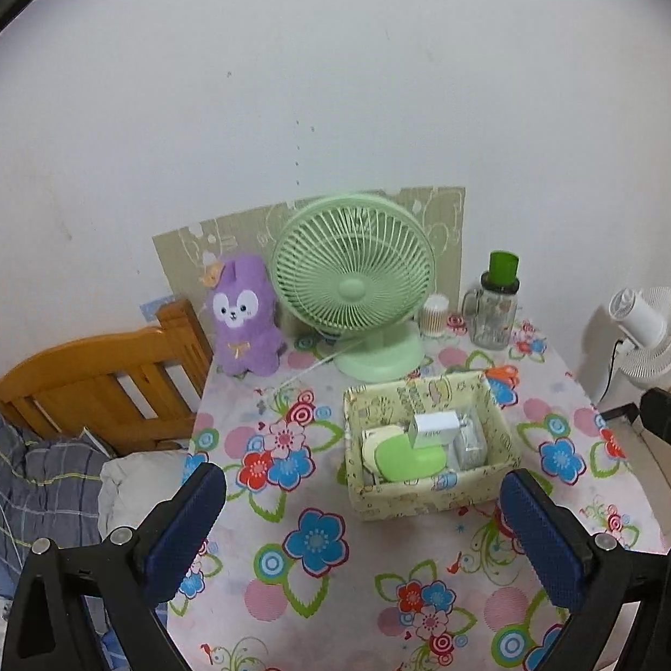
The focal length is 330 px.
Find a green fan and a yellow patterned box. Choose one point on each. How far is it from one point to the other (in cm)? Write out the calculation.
Green fan: pixel (352, 270), depth ≈ 38.4 cm
Yellow patterned box: pixel (382, 404), depth ≈ 45.6 cm
Difference across the image ≈ 17.1 cm
Depth difference = 45.6 - 38.4 = 7.2 cm
Total distance = √(difference across the image² + depth difference²) = √(17.1² + 7.2²) = 18.6 cm
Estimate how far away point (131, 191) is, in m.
0.428
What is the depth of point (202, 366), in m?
0.667
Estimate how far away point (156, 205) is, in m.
0.462
